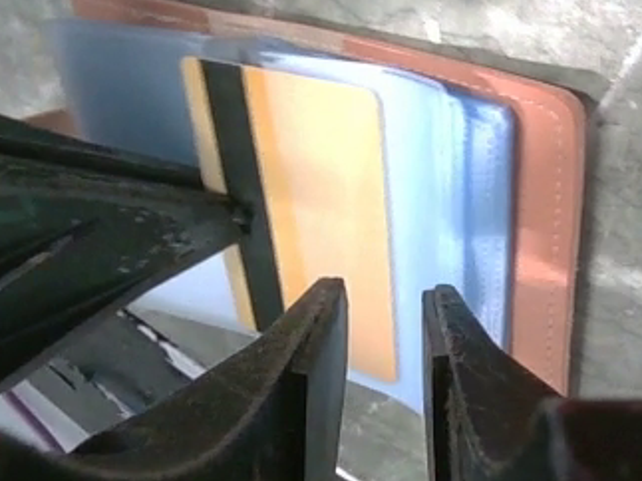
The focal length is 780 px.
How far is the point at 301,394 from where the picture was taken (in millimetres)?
95

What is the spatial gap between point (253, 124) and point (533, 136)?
0.234ft

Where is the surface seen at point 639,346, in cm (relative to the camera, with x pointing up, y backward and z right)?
(-2.2, -15.4, 6.5)

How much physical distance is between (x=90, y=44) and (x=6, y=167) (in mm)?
57

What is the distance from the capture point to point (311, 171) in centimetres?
18.4

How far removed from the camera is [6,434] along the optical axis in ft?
0.121

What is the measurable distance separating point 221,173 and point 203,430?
12.8cm

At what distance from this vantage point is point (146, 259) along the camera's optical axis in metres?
0.202

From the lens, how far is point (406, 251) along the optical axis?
0.585 feet

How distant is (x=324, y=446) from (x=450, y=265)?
66 mm

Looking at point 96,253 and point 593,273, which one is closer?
point 593,273

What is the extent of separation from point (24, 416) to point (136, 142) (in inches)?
13.43

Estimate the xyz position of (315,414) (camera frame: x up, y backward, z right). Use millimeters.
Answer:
(-23, -105, -1)

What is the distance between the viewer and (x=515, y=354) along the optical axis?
0.565ft

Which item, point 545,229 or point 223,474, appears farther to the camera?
point 545,229

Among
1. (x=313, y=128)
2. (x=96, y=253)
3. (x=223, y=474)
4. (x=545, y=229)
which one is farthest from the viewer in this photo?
(x=96, y=253)

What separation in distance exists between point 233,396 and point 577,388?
0.106 meters

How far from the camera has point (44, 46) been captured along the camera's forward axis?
273 millimetres

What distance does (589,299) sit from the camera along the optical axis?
15.7 centimetres

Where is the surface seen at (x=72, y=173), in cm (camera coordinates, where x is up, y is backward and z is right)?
(1.6, -18.8, -5.7)

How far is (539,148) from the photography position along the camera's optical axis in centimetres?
14.3

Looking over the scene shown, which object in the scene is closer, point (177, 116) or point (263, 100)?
point (263, 100)

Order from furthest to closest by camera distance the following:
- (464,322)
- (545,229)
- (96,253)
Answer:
(96,253), (545,229), (464,322)
